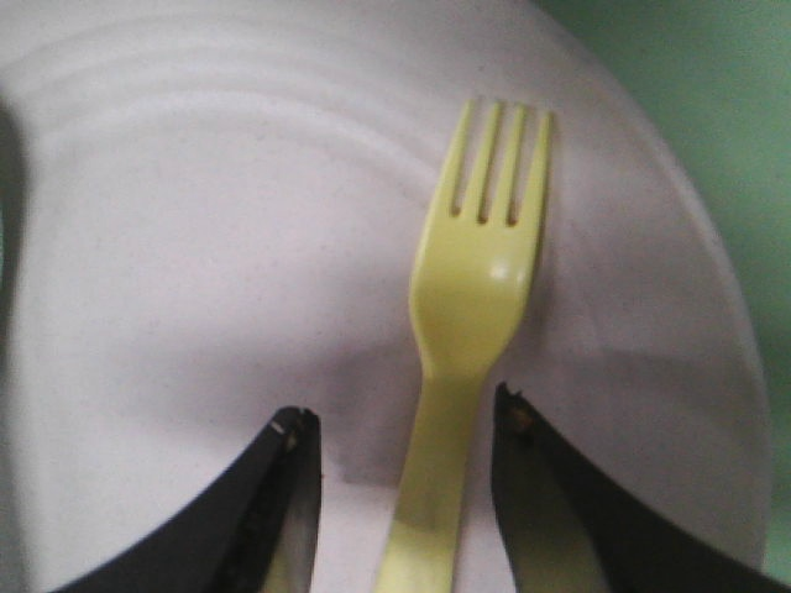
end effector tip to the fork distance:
4.0 centimeters.
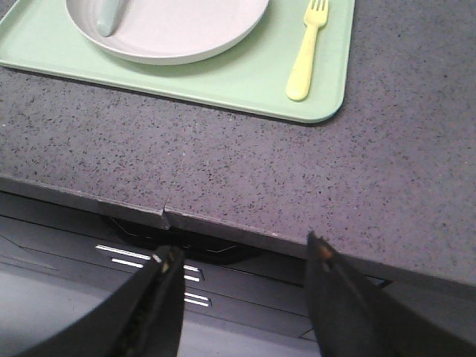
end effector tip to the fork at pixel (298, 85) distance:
28.5 centimeters.
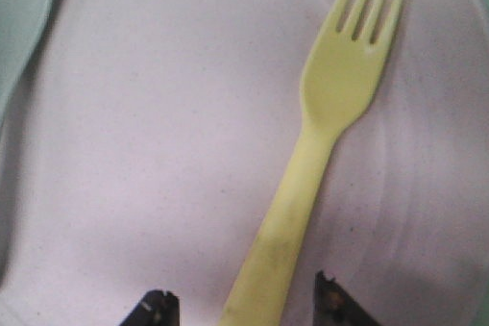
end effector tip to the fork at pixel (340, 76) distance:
9.0 centimeters.
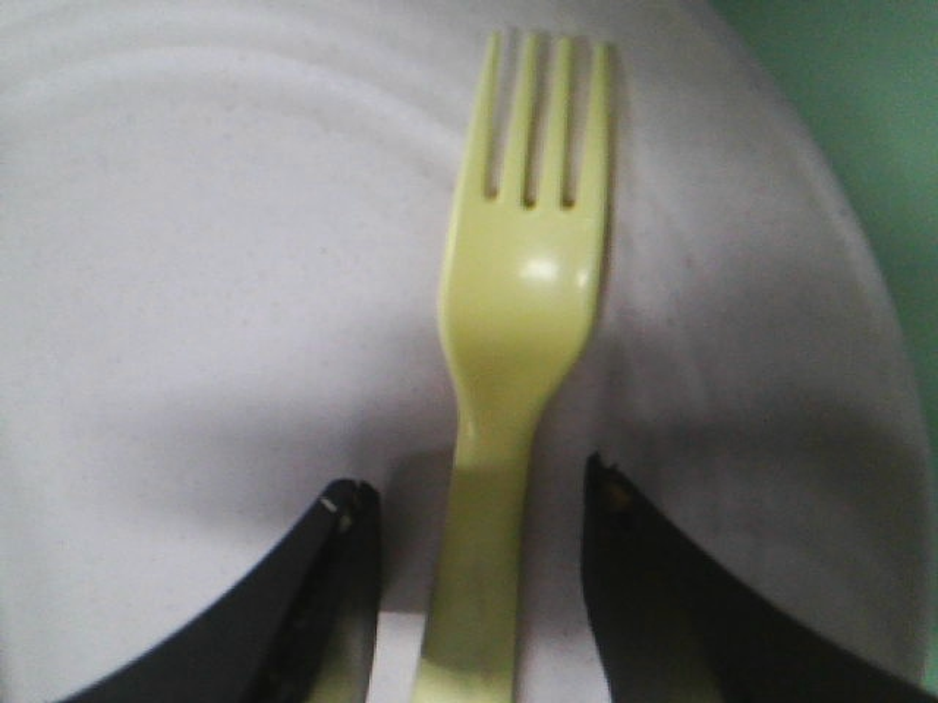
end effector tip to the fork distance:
4.3 centimeters.
